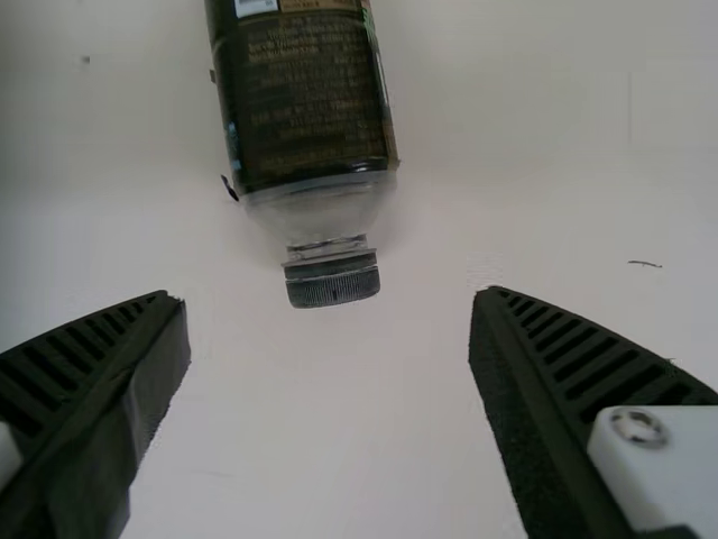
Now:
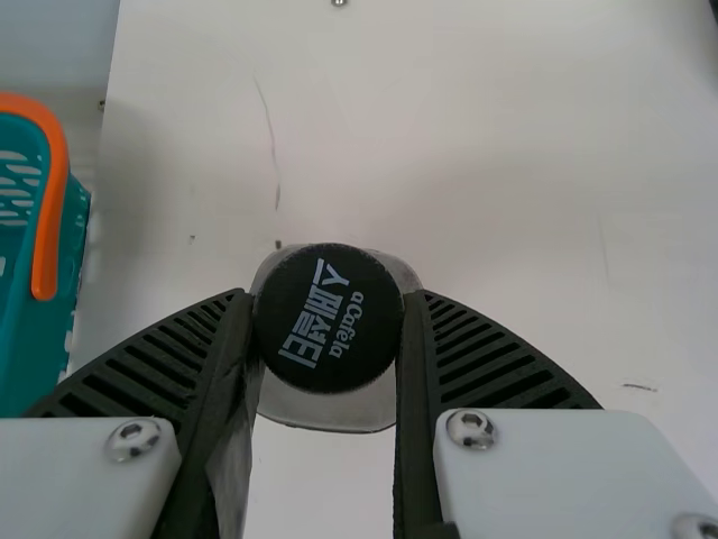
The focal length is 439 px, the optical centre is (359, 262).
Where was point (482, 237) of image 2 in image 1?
[487, 77]
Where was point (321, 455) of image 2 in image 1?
[282, 345]
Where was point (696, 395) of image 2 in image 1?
[699, 272]
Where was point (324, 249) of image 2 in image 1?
moved
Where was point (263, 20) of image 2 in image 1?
out of view
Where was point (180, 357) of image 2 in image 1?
on the gripper
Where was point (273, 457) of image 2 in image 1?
[223, 349]
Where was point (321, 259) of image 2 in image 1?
moved
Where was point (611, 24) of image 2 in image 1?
out of view
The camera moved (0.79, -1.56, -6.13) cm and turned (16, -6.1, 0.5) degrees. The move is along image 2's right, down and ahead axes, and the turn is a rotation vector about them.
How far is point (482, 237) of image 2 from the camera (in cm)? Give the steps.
Match in image 1: (487, 77)
Lens distortion: small
With the camera's turn undone = (487, 77) rotated by (-16, 6.1, -0.5) degrees = (527, 204)
Parallax in x = 527 - 482 = 45 px
Pixels from centre = 527 - 359 = 168 px
Depth = (focal length * move right - pixels from centre * move ahead) / parallax = (439 * 0.79 - 168 * (-6.13)) / 45 = (346.81 - (-1029.84)) / 45 = 1376.65 / 45 = 30.6 cm
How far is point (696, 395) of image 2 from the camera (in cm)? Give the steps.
Match in image 1: (699, 272)
Lens distortion: small
With the camera's turn undone = (699, 272) rotated by (-16, 6.1, -0.5) degrees = (802, 403)
Parallax in x = 802 - 696 = 106 px
Pixels from centre = 802 - 359 = 443 px
Depth = (focal length * move right - pixels from centre * move ahead) / parallax = (439 * 0.79 - 443 * (-6.13)) / 106 = (346.81 - (-2715.59)) / 106 = 3062.4 / 106 = 28.9 cm
